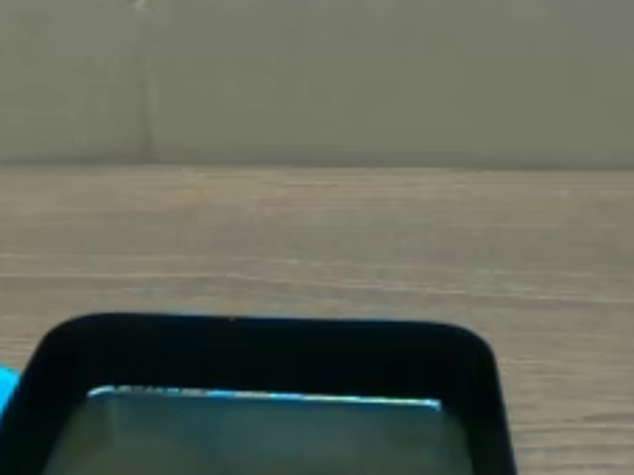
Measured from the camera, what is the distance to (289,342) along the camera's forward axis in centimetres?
39.3

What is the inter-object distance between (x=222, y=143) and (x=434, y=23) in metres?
0.17

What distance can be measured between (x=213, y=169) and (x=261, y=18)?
112 millimetres

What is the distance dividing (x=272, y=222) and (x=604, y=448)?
250 millimetres

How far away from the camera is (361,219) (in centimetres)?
56.7

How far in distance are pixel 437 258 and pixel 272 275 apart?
0.10 metres

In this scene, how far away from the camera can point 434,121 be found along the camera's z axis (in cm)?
62.0

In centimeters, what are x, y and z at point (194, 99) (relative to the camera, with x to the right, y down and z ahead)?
(-8.6, -9.6, 62.0)

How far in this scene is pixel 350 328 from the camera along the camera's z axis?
0.39 metres

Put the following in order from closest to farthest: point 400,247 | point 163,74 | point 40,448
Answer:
1. point 40,448
2. point 400,247
3. point 163,74

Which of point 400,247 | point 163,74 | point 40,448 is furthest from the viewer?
point 163,74

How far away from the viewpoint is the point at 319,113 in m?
0.62

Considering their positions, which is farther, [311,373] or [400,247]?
[400,247]

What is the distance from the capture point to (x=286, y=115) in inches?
24.53

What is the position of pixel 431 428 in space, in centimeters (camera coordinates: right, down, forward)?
(4.7, 7.9, 38.7)

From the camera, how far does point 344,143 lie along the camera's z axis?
0.63 m

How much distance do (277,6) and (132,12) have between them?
97mm

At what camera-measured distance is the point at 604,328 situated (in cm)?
46.0

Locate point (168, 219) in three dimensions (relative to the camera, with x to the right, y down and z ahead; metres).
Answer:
(-0.094, -0.012, 0.569)

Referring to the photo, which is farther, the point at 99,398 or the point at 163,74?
the point at 163,74

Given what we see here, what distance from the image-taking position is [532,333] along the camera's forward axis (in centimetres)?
45.5

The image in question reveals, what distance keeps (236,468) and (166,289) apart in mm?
151
